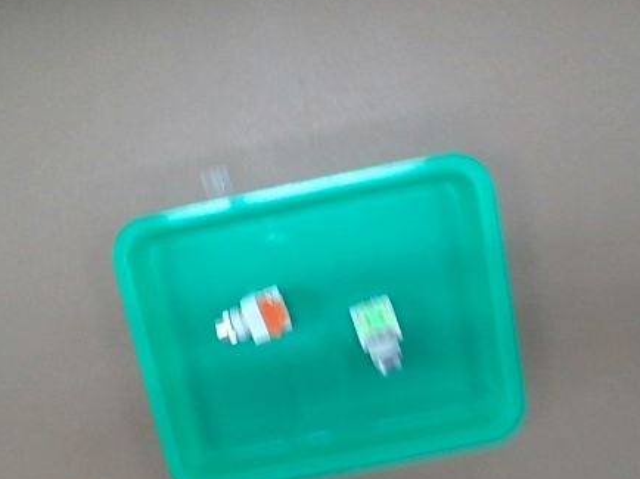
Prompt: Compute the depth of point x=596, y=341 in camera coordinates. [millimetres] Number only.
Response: 531

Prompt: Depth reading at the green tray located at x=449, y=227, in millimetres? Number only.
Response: 517

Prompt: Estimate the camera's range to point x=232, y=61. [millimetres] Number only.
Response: 499

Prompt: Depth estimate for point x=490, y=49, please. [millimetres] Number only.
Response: 501

